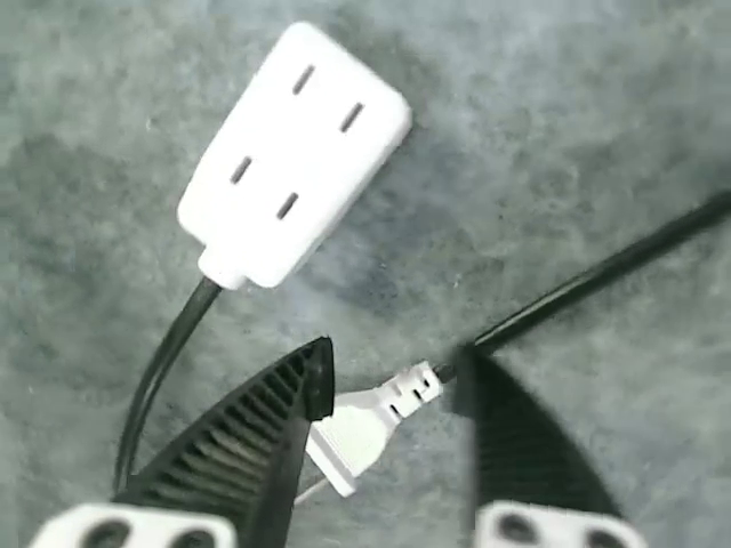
Operator: depth from camera for the outlet socket
[cm] Tell me briefly.
Robot: 10.4 cm, roughly.
Operator: What is the true length of the outlet socket, not its size in pixels in cm? Tell me briefly.
Robot: Looks like 5.8 cm.
Operator: What is the depth value of the plug in cm? Answer in a sentence.
Robot: It's roughly 13.3 cm from the lens.
Operator: How wide must the gripper open to fit around the outlet socket in cm? Tell me briefly.
Robot: Approximately 3.0 cm.
